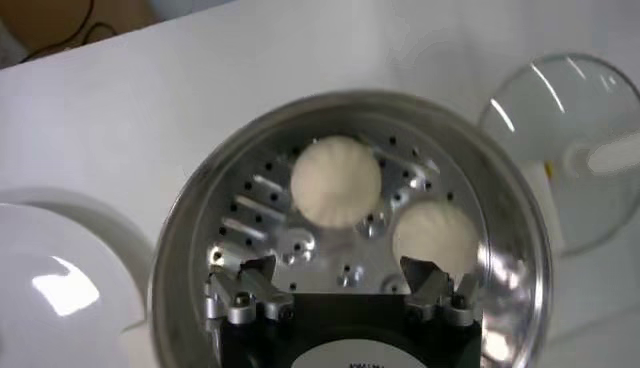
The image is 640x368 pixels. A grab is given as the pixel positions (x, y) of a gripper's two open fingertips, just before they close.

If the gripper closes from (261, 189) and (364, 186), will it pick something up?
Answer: No

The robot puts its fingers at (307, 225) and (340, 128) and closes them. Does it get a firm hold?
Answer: No

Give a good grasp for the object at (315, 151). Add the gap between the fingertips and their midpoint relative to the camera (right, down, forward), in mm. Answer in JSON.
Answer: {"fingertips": [[283, 190], [383, 174]], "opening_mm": 87, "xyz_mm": [9, -5, 285]}

